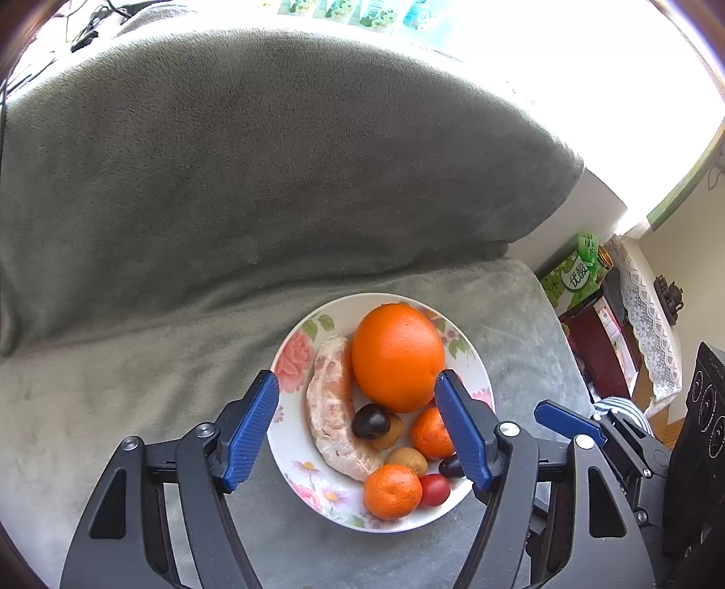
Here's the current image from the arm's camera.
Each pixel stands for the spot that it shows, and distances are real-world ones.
The distance of pixel (x=148, y=147) from pixel (x=149, y=165) is about 1.1 centimeters.
Comparing pixel (x=337, y=494) and pixel (x=149, y=165), the smaller distance from the camera belongs to pixel (x=149, y=165).
In the real scene, pixel (x=337, y=494) and pixel (x=207, y=460) are separated by 12.1 centimeters, point to point.
